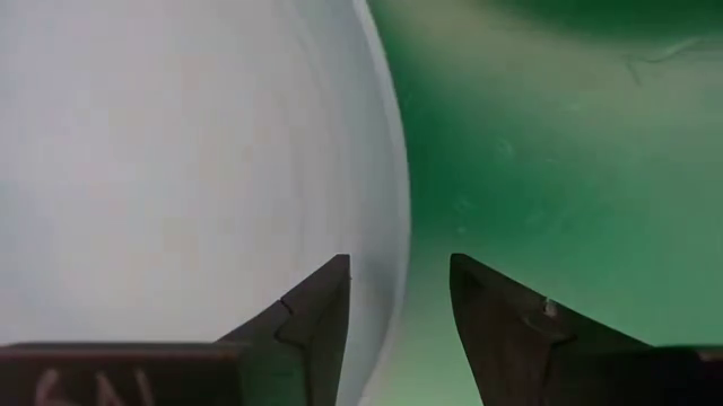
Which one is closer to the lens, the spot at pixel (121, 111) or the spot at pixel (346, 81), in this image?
the spot at pixel (346, 81)
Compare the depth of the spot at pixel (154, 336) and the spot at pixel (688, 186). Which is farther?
the spot at pixel (154, 336)
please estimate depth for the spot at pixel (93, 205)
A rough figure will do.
168 mm
